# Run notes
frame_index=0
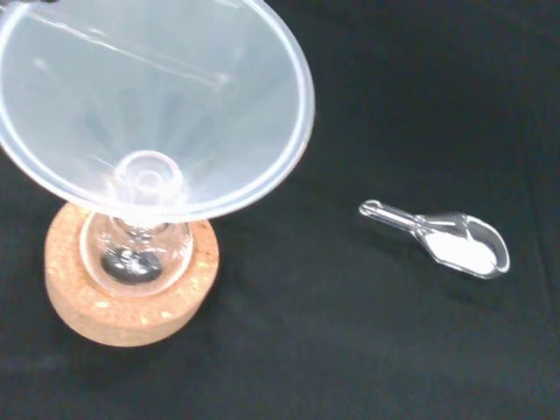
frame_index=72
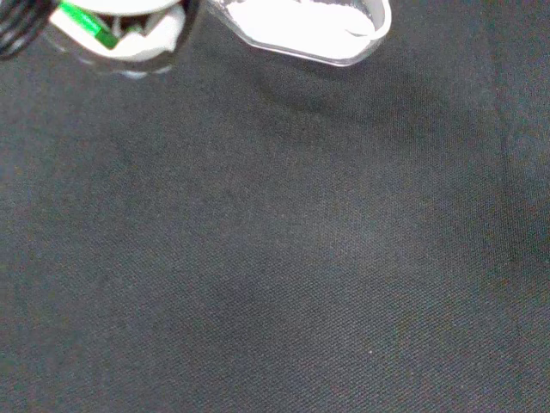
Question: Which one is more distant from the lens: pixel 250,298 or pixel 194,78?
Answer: pixel 194,78

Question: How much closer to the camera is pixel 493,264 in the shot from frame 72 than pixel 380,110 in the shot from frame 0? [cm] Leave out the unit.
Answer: 24.7

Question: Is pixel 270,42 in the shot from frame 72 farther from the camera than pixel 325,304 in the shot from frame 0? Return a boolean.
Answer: false

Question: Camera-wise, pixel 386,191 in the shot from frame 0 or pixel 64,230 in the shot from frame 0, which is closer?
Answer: pixel 64,230 in the shot from frame 0

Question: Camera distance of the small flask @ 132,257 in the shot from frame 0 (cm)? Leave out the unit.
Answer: 23.5

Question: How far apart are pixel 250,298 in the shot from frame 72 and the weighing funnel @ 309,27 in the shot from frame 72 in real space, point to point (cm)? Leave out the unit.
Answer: 9.9

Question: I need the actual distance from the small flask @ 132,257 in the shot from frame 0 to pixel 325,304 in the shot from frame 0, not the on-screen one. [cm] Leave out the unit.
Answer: 11.9

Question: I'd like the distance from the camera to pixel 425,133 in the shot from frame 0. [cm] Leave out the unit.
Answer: 41.5

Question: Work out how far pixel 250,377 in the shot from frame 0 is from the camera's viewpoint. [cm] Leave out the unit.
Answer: 26.9

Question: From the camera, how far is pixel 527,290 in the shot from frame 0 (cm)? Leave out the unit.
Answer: 36.6

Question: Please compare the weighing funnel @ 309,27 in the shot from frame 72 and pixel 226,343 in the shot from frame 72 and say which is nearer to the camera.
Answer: pixel 226,343 in the shot from frame 72

